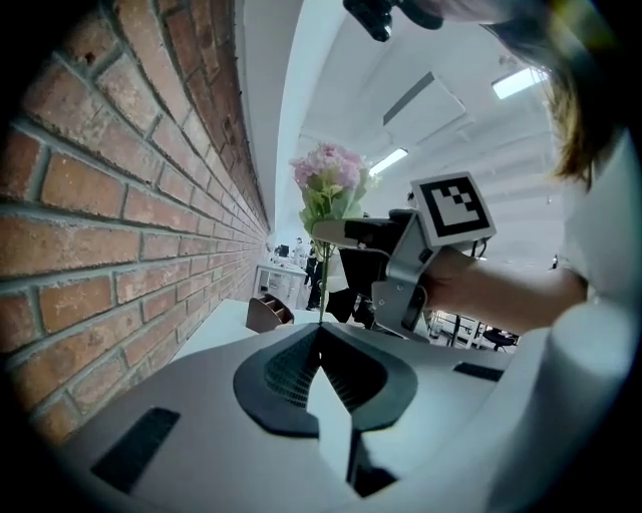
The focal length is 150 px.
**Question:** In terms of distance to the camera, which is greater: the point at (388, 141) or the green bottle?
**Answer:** Can't see any green bottle

**Question:** Locate the flowers and estimate the distance from the camera (centimeters).
**Answer:** (329, 181), 17 centimeters

**Question:** need distance the point at (313, 181) to the point at (282, 310)
[centimeters] Round it.
**Answer:** 50 centimeters

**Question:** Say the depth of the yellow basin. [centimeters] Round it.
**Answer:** No yellow basin in this image

